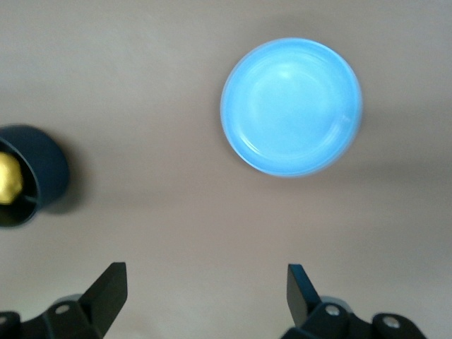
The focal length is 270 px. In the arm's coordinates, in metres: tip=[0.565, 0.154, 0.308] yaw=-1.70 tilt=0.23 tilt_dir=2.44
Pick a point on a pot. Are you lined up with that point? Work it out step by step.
Pot: at (39, 177)
Going straight down, the gripper lands at: (242, 152)
Gap right in the picture ≈ -0.321 m
Gap up in the picture ≈ -0.035 m
Picture right, in the arm's axes = (cos(yaw), sin(yaw)) = (cos(-1.70), sin(-1.70)) = (-0.129, -0.992)
Picture up, in the arm's axes = (-sin(yaw), cos(yaw)) = (0.992, -0.129)
Move = gap right × picture right + gap up × picture up = -0.321 × (-0.129, -0.992) + (-0.035) × (0.992, -0.129) = (0.007, 0.323) m
Target = tip + move = (0.565, 0.154) + (0.007, 0.323) = (0.572, 0.477) m
Length of the move = √(0.007² + 0.323²) = 0.323 m
Lined up (within 0.02 m)? 0.323 ≥ 0.02, so no
